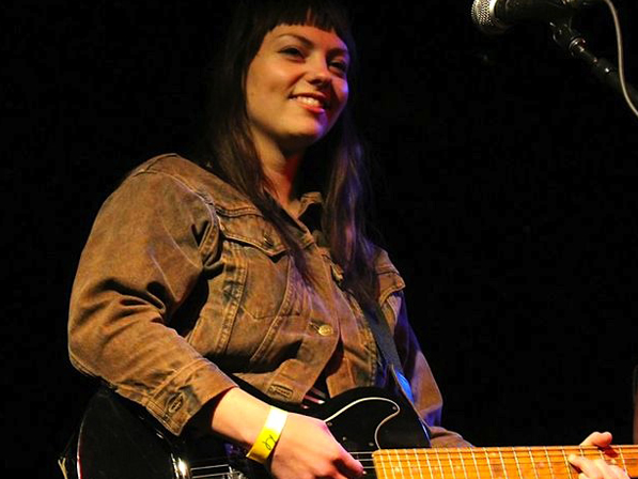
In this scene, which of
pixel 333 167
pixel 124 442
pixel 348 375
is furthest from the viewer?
pixel 333 167

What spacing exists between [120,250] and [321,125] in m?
0.71

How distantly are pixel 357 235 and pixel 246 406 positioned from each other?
855 mm

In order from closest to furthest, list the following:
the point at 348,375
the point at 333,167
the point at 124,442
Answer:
the point at 124,442, the point at 348,375, the point at 333,167

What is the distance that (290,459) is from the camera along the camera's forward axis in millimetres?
2019

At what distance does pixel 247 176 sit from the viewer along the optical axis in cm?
265

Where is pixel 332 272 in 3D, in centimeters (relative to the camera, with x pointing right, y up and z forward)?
(3, -8, 267)

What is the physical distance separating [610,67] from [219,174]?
98cm

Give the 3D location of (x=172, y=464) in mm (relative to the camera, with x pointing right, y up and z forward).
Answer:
(-284, -436, 2063)

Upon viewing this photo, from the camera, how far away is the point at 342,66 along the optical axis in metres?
2.84

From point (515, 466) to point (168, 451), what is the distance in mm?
797

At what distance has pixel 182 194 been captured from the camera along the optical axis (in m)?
2.40

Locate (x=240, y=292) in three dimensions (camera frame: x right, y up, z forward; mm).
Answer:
(-173, -117, 2368)

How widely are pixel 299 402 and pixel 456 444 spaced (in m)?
0.50

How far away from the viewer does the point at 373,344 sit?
2.54 m

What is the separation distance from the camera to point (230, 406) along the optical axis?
205cm

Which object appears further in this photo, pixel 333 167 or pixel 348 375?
pixel 333 167

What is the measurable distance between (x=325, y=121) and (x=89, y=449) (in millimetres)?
1113

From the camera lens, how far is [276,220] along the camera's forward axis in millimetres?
2570

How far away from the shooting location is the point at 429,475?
7.41 feet

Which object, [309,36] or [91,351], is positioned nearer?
[91,351]

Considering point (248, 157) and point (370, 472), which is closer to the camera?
point (370, 472)

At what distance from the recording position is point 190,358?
2098 mm
